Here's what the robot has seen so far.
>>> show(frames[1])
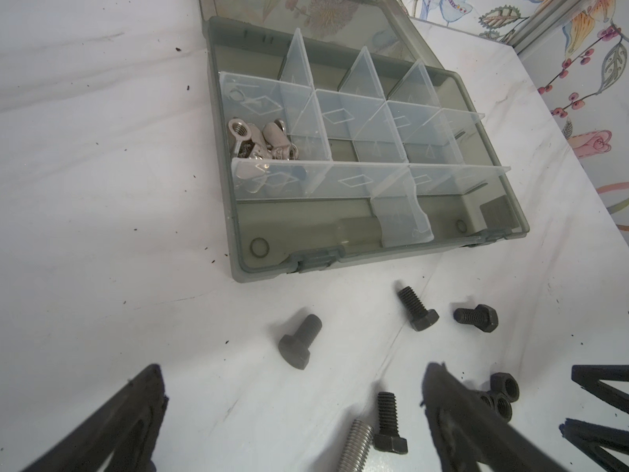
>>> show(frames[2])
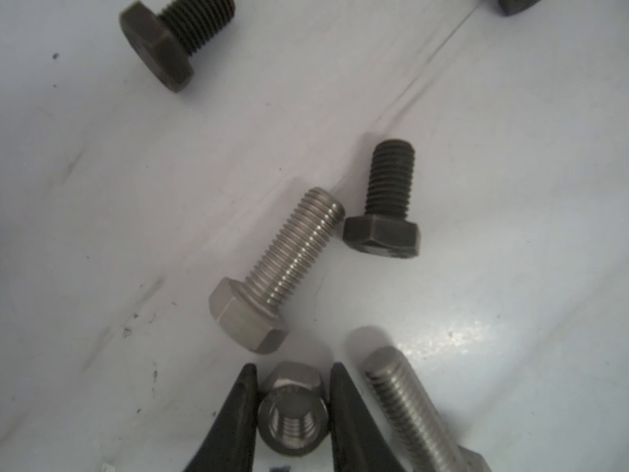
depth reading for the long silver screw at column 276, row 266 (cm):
8.1
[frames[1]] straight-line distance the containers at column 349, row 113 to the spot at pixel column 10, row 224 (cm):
25.8
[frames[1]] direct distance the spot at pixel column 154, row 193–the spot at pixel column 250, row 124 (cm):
8.9
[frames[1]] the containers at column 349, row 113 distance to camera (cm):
24.4
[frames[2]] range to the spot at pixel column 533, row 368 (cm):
10.3
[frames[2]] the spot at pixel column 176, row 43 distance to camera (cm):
7.5
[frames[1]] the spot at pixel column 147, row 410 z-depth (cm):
8.1
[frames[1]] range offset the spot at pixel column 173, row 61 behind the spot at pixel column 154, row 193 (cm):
4.1
